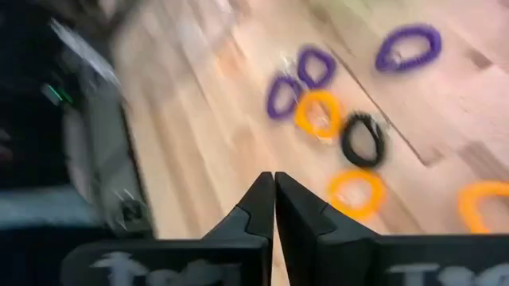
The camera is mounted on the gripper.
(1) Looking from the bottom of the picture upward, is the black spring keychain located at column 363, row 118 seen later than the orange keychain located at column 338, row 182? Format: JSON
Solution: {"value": "yes"}
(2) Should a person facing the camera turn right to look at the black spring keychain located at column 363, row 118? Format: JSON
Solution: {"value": "no"}
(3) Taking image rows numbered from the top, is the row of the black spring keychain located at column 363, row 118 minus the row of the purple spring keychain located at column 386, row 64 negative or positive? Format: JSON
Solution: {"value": "positive"}
